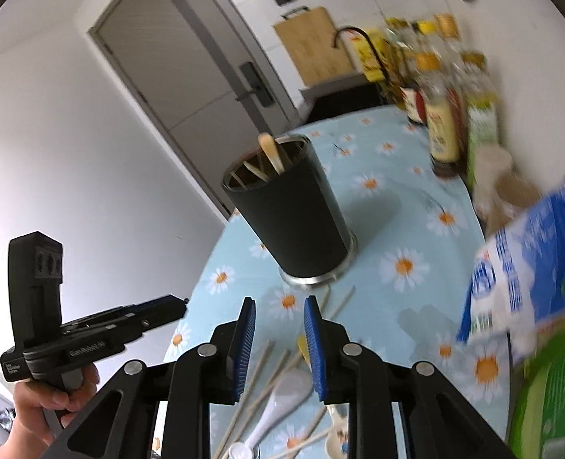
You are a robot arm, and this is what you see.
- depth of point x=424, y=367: 0.061 meters
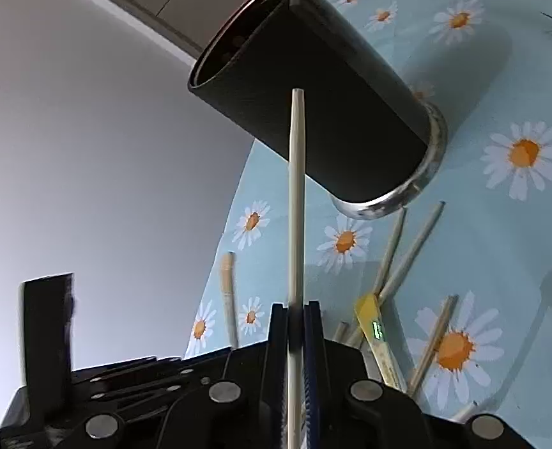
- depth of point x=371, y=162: 0.264 meters
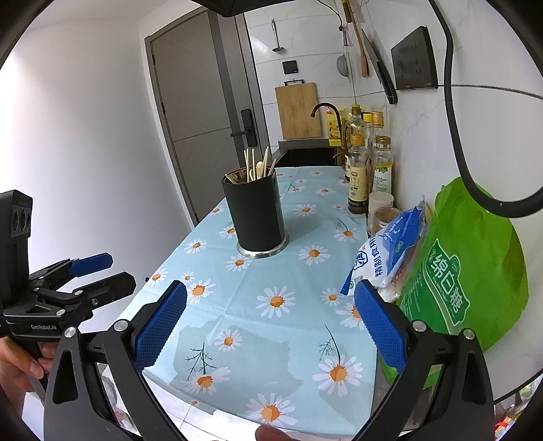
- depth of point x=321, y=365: 0.221 meters
